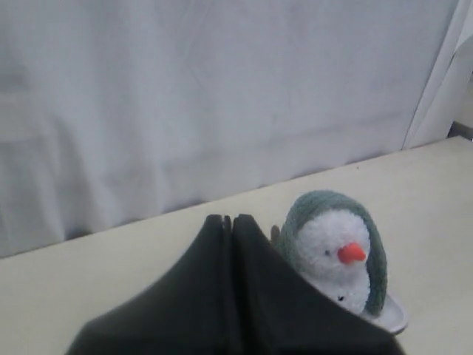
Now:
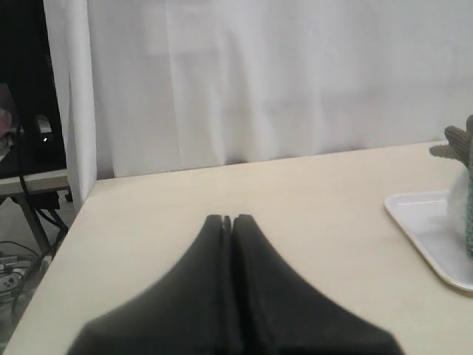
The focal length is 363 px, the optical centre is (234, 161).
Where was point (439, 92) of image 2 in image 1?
[261, 148]
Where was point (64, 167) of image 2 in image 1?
out of view
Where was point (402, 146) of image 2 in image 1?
[235, 194]
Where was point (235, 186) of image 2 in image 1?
[78, 271]
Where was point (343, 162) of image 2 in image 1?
[185, 221]
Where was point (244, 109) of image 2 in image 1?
[81, 186]
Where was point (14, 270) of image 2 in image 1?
out of view
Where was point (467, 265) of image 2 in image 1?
hidden
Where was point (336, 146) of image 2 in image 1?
[179, 201]
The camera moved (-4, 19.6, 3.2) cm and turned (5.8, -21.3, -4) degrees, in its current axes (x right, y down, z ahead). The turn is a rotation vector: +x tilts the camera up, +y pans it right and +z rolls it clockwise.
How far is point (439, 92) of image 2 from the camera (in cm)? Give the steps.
Same point in image 1: (261, 148)
Lens distortion: small
Corrected for the turn = (261, 148) rotated by (-5.8, 21.3, 4) degrees = (407, 193)
Parallax in y = 193 − 92 = 101 px
Pixels from centre = 193 − 161 = 32 px
Depth = (focal length × move down − pixels from centre × move ahead) / parallax = (363 × 19.6 − 32 × 3.2) / 101 = (7114.8 − 102.4) / 101 = 7012.4 / 101 = 69.4 cm
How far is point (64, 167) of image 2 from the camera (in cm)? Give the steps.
Same point in image 1: out of view, so can't triangulate
Depth by eye ≈ 75.5 cm
